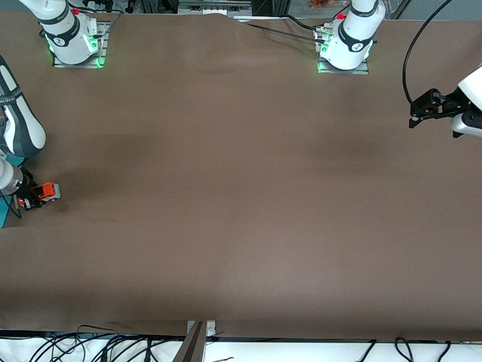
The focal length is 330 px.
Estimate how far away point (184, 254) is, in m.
1.03
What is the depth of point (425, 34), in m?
1.30
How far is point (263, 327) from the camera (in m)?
0.96
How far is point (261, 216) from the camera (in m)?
1.07
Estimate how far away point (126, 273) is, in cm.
100.8
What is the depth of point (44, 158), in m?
1.14
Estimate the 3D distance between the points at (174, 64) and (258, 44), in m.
0.33
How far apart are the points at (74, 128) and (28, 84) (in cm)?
26.4
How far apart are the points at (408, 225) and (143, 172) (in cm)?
88.8
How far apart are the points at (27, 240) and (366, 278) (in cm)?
106.7
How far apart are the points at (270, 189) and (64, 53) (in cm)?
90.2
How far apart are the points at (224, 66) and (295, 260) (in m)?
0.75
